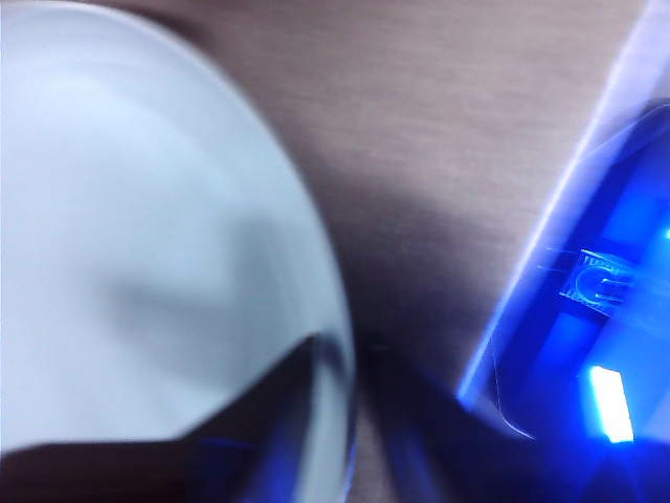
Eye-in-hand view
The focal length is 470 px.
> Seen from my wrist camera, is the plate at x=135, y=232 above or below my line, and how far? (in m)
Up: 0.026 meters
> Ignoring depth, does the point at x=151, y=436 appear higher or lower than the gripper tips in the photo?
Lower
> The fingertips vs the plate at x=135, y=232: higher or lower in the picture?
Lower
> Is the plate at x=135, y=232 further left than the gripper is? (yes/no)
Yes
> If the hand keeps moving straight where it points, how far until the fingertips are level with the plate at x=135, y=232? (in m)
Approximately 0.025 meters
